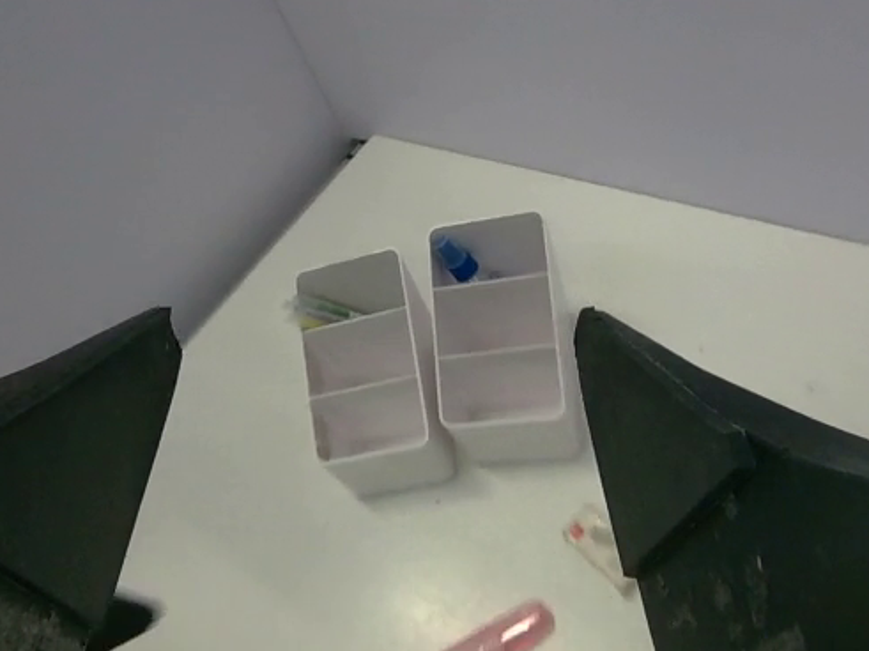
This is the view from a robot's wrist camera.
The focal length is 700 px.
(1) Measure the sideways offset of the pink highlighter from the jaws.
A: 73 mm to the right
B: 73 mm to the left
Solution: A
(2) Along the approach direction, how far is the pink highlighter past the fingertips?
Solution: 10 mm
